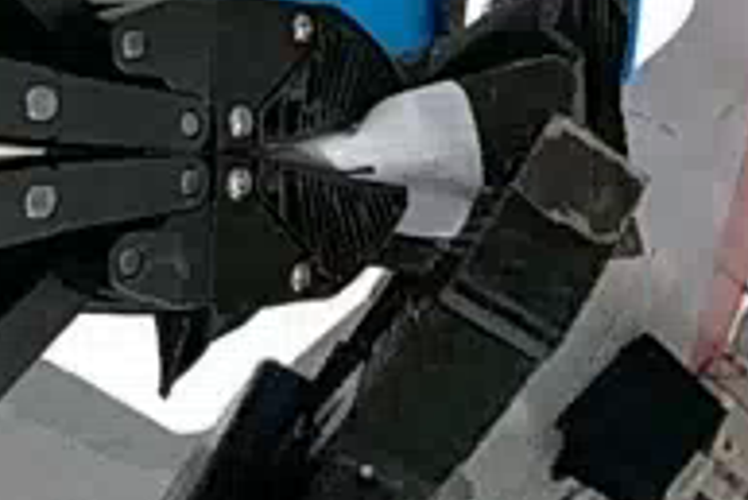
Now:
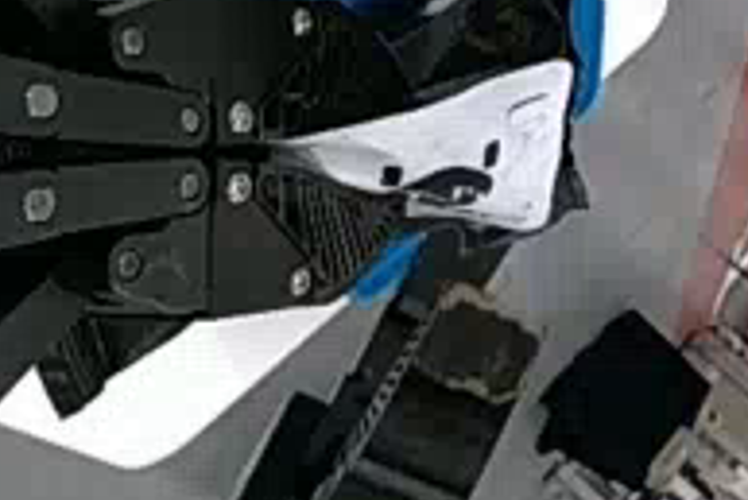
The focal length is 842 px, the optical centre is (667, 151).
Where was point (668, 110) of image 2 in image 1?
[685, 131]
